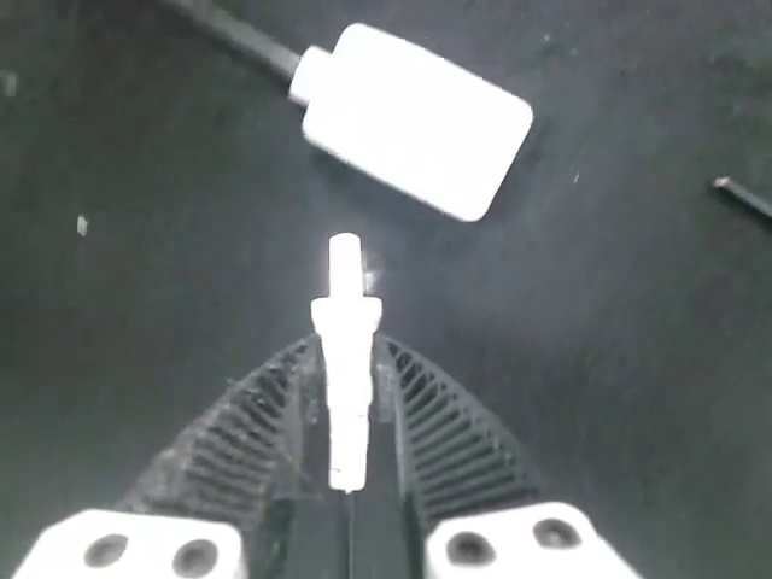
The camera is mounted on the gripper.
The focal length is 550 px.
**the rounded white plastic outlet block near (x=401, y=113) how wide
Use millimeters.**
31 millimeters.

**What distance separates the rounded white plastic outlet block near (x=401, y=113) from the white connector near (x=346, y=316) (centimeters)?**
4.9 centimeters.

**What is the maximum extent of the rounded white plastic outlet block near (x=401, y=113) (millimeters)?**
57 millimeters.

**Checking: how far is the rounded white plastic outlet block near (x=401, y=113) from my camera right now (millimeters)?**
127 millimeters.

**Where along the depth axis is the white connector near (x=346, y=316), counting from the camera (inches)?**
4.9 inches.

